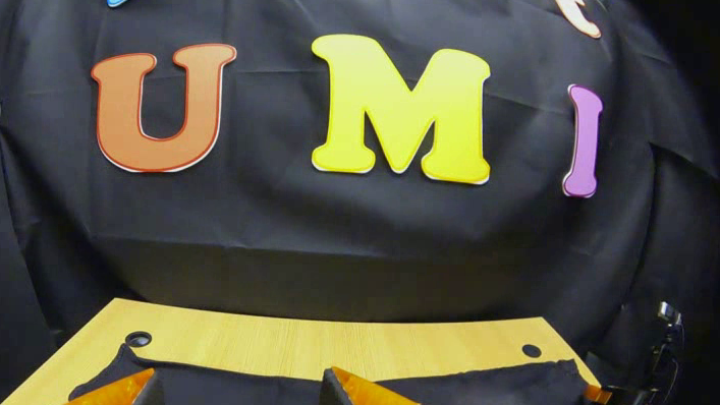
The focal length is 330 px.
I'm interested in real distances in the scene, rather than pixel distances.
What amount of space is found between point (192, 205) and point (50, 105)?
47.8 cm

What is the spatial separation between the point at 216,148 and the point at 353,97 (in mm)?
291

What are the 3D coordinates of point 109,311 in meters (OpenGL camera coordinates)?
(-0.569, -0.283, -0.549)

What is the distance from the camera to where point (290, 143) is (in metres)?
0.605

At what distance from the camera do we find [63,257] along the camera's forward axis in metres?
0.557

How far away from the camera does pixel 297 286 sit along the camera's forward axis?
65.9cm

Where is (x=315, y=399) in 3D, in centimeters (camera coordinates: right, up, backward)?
(-4.8, -34.9, -42.7)

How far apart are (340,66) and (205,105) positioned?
0.280 metres

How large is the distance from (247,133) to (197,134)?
0.105 m

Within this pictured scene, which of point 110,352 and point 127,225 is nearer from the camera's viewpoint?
point 110,352

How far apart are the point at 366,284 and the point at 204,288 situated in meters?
0.360

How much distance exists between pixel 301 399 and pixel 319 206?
0.395 metres

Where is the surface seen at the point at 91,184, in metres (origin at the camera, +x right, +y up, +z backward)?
(-0.584, 0.070, -0.546)

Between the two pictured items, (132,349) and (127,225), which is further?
(127,225)

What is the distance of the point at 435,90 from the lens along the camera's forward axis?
61.5 cm

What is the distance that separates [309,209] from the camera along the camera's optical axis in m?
0.619

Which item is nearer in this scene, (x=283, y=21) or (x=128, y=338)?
(x=128, y=338)

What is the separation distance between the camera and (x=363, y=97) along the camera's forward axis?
1.968 feet

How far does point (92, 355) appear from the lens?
15.25 inches

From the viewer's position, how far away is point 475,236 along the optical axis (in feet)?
2.179

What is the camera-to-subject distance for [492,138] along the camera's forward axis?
640 mm
